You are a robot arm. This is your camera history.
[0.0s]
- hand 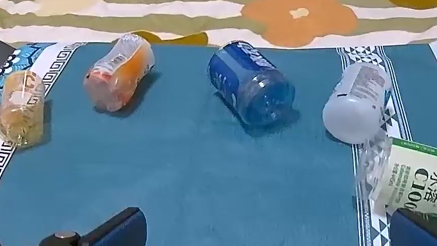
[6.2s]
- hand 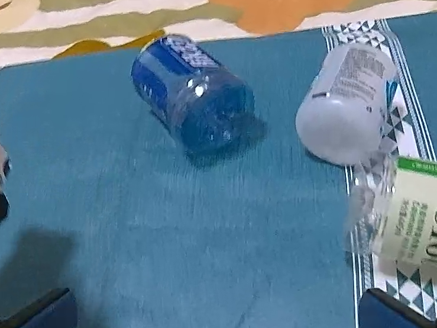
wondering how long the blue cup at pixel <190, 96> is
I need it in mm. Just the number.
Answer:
100
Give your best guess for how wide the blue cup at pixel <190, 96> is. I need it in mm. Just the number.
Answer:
58
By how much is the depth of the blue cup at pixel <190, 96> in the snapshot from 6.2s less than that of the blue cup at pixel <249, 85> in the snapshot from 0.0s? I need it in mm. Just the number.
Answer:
81
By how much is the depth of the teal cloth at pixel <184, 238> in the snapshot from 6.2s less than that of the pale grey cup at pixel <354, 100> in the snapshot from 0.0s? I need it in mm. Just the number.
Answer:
58
